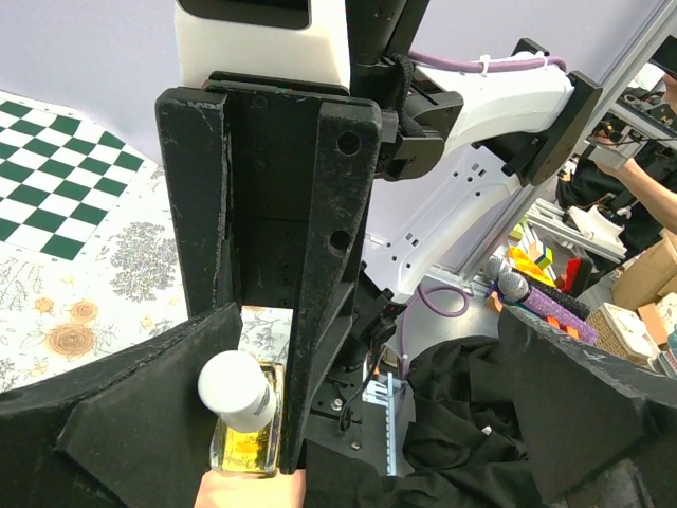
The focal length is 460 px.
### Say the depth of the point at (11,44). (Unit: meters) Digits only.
0.730

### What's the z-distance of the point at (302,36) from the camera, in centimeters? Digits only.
15.3

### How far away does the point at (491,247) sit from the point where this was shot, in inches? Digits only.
33.6

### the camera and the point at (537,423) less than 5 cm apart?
Nope

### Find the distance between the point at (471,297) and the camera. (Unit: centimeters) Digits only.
86.3

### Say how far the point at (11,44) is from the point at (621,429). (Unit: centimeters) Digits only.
92.4

